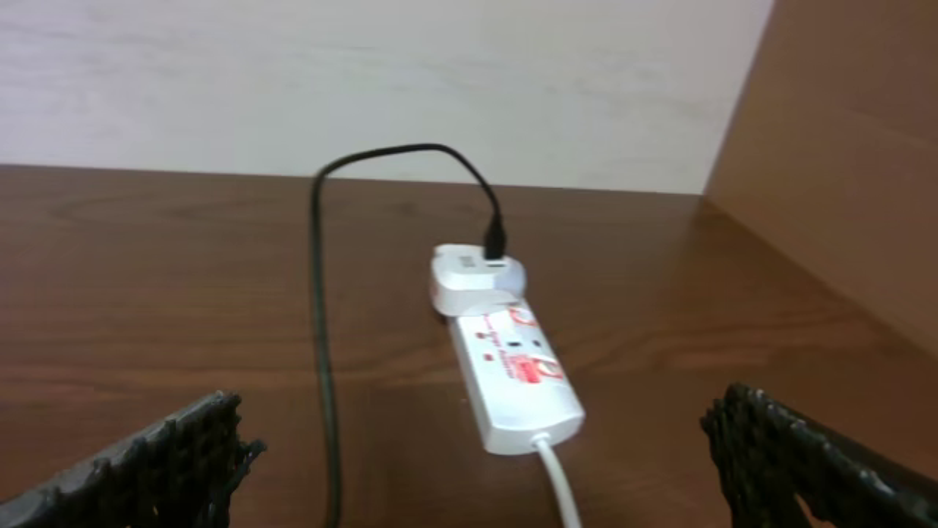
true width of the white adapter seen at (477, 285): 0.071 m
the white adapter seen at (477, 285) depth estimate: 0.343 m
